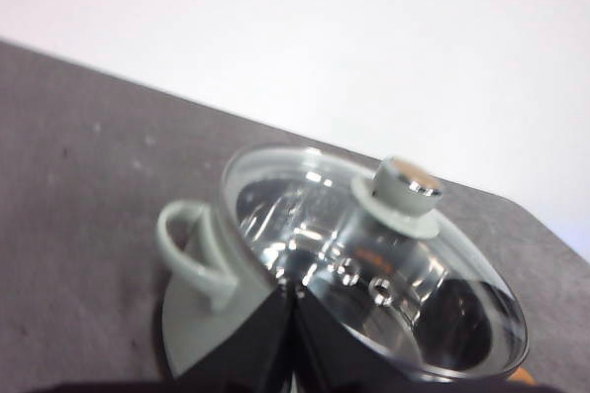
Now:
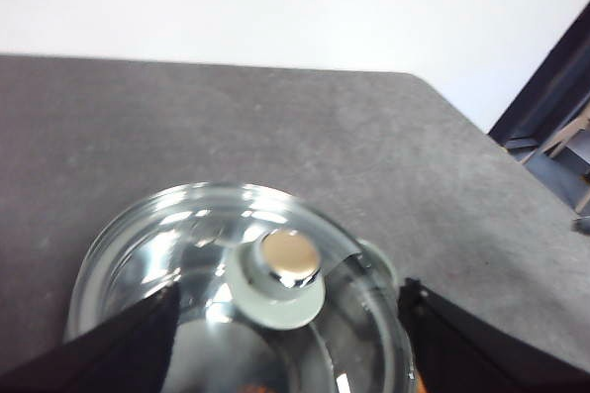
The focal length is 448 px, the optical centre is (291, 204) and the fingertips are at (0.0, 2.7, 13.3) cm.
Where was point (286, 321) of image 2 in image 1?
[403, 227]
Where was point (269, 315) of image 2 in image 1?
[389, 218]
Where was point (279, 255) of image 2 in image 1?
[406, 168]
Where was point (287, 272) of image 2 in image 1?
[413, 180]
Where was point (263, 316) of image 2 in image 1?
[384, 216]
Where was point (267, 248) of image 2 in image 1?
[397, 163]
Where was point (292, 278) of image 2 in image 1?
[416, 185]
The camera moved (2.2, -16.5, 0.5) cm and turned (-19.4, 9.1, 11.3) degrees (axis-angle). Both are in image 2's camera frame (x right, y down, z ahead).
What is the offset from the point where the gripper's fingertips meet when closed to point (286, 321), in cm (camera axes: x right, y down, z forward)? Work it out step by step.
Same point in image 1: (403, 227)
Lens distortion: small
Corrected for the turn = (403, 227) rotated by (19.4, -9.1, -11.3) degrees = (320, 57)
Shift in y = 57 - 321 = -264 px
Pixels from centre = 57 - 204 = -147 px
Depth = (focal length * move down - pixels from centre * move ahead) / shift = (448 * (-16.5) - (-147) * 0.5) / (-264) = (-7392 - (-73.5)) / (-264) = -7318.5 / (-264) = 27.7 cm
Right of the camera = (x - centre x) * depth / focal length = (286 - 291) * 27.7 / 448 = -0.3 cm
Down from the camera = (y - centre y) * depth / focal length = (321 - 204) * 27.7 / 448 = 7.2 cm
Offset = (right, down, depth) - fingertips = (-0.3, 7.2, 27.7) - (0.0, 2.7, 13.3) = (-0.3, 4.5, 14.4) cm
Between the fingers? no
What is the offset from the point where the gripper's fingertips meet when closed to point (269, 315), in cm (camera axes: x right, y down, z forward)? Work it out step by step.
Same point in image 1: (389, 218)
Lens distortion: small
Corrected for the turn = (389, 218) rotated by (19.4, -9.1, -11.3) degrees = (305, 50)
Shift in y = 50 - 315 = -265 px
Pixels from centre = 50 - 204 = -154 px
Depth = (focal length * move down - pixels from centre * move ahead) / shift = (448 * (-16.5) - (-154) * 0.5) / (-265) = (-7392 - (-77)) / (-265) = -7315 / (-265) = 27.6 cm
Right of the camera = (x - centre x) * depth / focal length = (269 - 291) * 27.6 / 448 = -1.4 cm
Down from the camera = (y - centre y) * depth / focal length = (315 - 204) * 27.6 / 448 = 6.8 cm
Offset = (right, down, depth) - fingertips = (-1.4, 6.8, 27.6) - (0.0, 2.7, 13.3) = (-1.4, 4.1, 14.3) cm
Between the fingers? no
